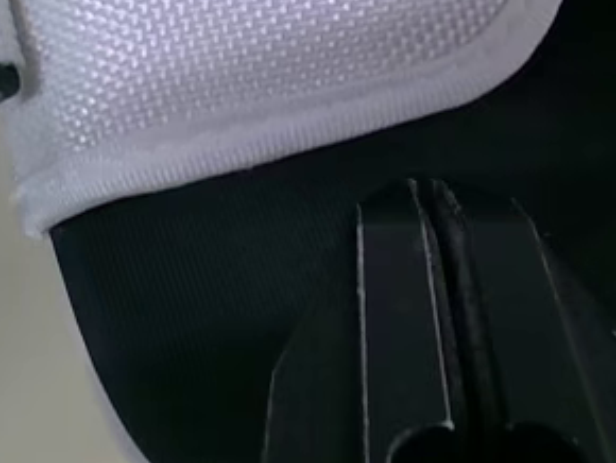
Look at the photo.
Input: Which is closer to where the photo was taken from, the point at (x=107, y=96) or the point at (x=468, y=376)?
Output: The point at (x=468, y=376)
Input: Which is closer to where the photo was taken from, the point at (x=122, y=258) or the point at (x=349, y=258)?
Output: The point at (x=349, y=258)
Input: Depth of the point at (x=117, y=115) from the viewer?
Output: 0.100 metres
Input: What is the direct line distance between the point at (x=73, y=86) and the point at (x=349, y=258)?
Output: 0.042 metres
